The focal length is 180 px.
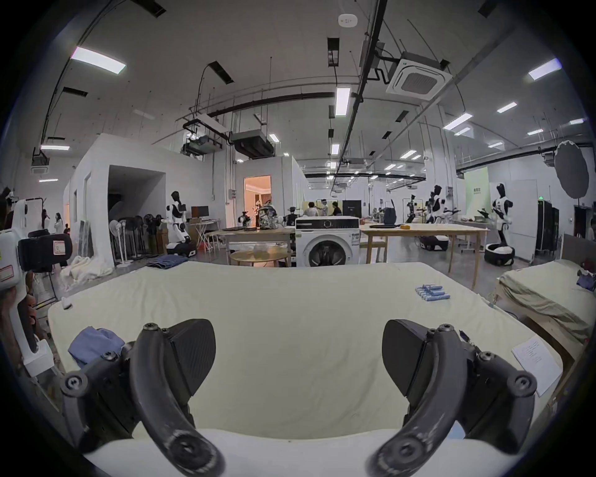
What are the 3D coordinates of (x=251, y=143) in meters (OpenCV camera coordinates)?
(-1.532, -3.138, 5.169)

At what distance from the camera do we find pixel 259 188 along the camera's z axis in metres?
6.860

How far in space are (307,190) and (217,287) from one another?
8.300 m

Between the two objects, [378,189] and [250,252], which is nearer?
[250,252]

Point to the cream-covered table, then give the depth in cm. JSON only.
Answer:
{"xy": [291, 306], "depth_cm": 63.9}

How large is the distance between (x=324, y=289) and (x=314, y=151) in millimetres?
8915

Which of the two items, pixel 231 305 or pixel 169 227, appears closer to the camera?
pixel 231 305

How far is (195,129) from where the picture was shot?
4.508 m

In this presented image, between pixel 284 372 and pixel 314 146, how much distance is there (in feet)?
31.019

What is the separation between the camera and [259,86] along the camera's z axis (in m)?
4.315

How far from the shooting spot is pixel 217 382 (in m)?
0.284

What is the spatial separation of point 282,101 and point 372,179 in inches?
224.36

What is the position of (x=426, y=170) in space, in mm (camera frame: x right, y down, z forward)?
(4986, -2660, 5325)

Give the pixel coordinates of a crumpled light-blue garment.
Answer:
(94,344)

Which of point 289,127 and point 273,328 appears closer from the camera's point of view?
point 273,328

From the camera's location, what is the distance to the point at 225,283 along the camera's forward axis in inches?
33.48

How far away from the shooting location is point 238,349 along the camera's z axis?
404 mm

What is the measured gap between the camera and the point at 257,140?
5.074 metres

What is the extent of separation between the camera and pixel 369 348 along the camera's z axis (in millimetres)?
386
